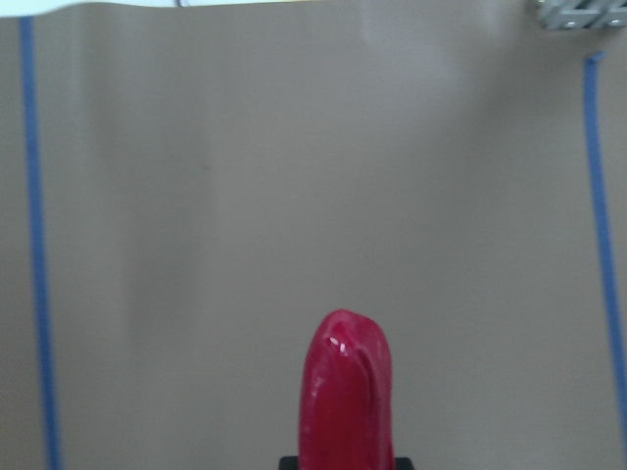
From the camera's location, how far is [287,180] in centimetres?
32.5

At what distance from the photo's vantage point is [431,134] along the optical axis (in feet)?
1.073

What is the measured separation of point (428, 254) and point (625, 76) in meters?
0.194

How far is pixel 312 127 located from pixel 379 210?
3.01 inches

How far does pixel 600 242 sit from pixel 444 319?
0.408ft

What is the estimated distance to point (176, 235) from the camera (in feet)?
1.062

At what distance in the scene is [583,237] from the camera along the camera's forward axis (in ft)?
1.061

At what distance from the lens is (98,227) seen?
1.063 ft

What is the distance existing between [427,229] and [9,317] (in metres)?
0.304

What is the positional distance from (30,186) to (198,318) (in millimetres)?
153

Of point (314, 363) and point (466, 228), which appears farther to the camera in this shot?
point (466, 228)

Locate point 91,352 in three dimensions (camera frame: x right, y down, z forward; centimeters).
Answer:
(-15.7, 8.2, 32.0)

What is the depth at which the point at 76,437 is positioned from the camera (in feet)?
1.045

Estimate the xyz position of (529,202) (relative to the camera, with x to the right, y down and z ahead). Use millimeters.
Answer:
(154, -25, 325)

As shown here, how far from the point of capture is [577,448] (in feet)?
1.042

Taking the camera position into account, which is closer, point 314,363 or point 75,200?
point 314,363

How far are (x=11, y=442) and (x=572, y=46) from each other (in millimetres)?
492

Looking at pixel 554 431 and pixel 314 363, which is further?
pixel 554 431

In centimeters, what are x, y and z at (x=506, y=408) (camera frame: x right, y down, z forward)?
(13.6, 12.1, 31.9)

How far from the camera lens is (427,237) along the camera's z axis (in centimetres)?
32.4

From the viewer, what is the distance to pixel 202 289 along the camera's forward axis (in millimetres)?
322
